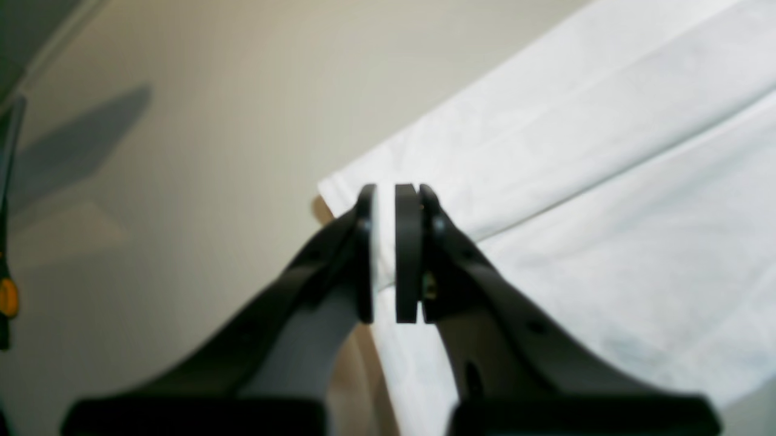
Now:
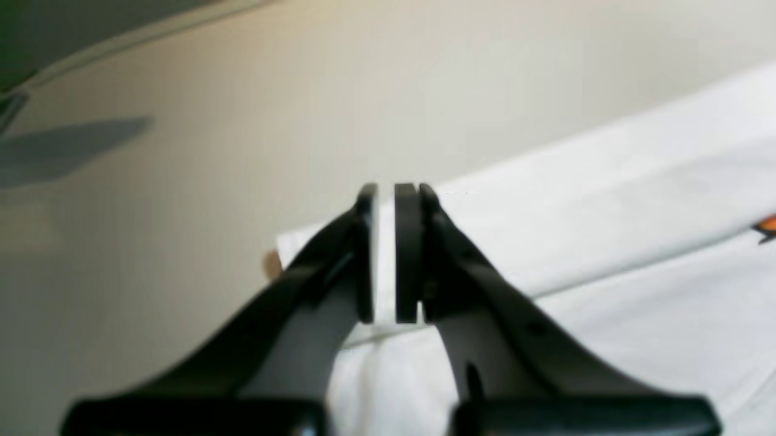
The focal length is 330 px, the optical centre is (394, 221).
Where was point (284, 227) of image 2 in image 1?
[326, 170]
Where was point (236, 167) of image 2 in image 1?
[254, 118]
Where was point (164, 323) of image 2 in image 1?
[249, 284]
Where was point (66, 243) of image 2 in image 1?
[134, 232]
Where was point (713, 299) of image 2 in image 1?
out of view
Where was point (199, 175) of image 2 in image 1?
[222, 137]
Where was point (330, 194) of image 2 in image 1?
[357, 123]
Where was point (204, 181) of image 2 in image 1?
[229, 142]
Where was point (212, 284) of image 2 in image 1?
[276, 241]
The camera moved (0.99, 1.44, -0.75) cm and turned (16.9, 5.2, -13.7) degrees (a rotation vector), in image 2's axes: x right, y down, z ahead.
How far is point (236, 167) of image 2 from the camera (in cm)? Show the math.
Match in image 1: (254, 118)
Lens distortion: small
With the camera's turn undone = (254, 118) rotated by (-16.9, -5.2, 13.7) degrees = (244, 183)
Parallax in y = 183 - 167 = 16 px
Pixels from centre = 183 - 221 = -38 px
Depth = (focal length * move down - pixels from centre * move ahead) / parallax = (330 * 1.44 - (-38) * (-0.75)) / 16 = (475.2 - 28.5) / 16 = 446.7 / 16 = 27.9 cm
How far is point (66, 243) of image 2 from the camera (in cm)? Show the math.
Match in image 1: (134, 232)
Lens distortion: small
With the camera's turn undone = (134, 232) rotated by (-16.9, -5.2, 13.7) degrees = (67, 263)
Parallax in y = 263 - 243 = 20 px
Pixels from centre = 263 - 221 = 42 px
Depth = (focal length * move down - pixels from centre * move ahead) / parallax = (330 * 1.44 - 42 * (-0.75)) / 20 = (475.2 - (-31.5)) / 20 = 506.7 / 20 = 25.3 cm
